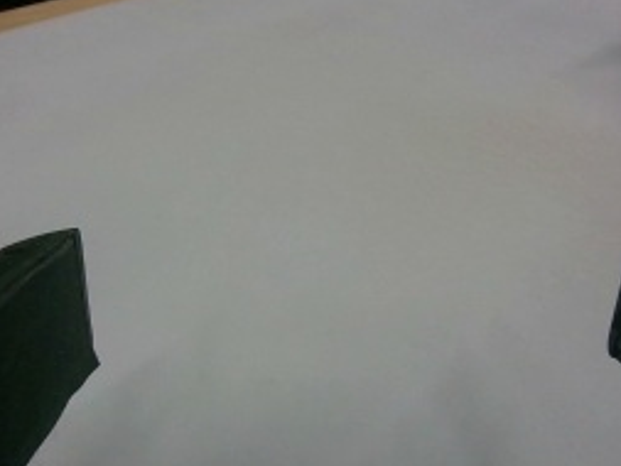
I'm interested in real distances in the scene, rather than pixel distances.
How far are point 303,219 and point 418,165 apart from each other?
0.08 meters

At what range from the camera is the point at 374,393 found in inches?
6.97

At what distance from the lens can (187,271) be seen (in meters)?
0.21

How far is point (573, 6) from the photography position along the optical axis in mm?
506

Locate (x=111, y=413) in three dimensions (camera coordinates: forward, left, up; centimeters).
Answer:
(16.5, 6.2, -5.6)

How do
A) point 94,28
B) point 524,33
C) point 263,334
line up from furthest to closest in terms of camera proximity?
point 524,33
point 94,28
point 263,334

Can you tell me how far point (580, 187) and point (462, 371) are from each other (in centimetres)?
14.5

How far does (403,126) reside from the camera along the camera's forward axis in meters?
0.32

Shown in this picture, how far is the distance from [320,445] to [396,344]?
0.05m

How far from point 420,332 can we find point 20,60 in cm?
31.8

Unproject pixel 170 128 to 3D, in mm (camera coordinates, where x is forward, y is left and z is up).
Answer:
(295, 78, 58)

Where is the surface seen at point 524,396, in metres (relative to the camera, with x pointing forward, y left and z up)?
(0.181, -0.072, -0.055)

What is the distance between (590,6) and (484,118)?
0.28 meters

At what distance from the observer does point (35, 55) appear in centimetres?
35.6

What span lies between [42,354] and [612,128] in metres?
0.35

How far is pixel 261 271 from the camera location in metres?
0.22

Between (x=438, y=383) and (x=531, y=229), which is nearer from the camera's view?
(x=438, y=383)

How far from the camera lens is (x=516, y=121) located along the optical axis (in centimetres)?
32.7

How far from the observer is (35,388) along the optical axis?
0.07 m

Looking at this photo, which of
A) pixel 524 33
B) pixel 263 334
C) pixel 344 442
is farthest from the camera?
pixel 524 33

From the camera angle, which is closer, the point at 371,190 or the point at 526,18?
the point at 371,190

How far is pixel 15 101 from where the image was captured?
307mm
